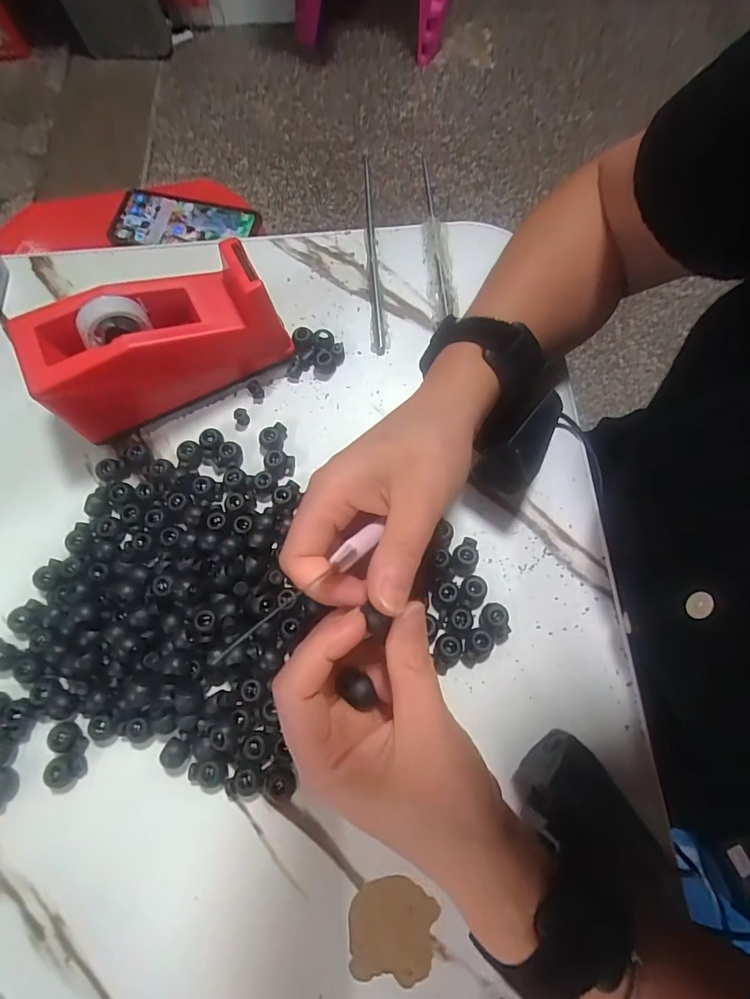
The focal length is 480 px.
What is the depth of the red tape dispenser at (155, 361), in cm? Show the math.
Opposite edges: (29, 392), (267, 292)
True span ≈ 16.4 cm
Span in pixels = sqrt((267 - 29)^2 + (392 - 292)^2) = 258 px
Distance = focal length * true span / span in pixels = 480 * 16.4 / 258 = 30.5 cm
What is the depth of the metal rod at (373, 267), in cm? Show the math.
Opposite edges: (366, 154), (380, 356)
True span ≈ 15.6 cm
Span in pixels = sqrt((380 - 366)^2 + (356 - 154)^2) = 202 px
Distance = focal length * true span / span in pixels = 480 * 15.6 / 202 = 37.1 cm
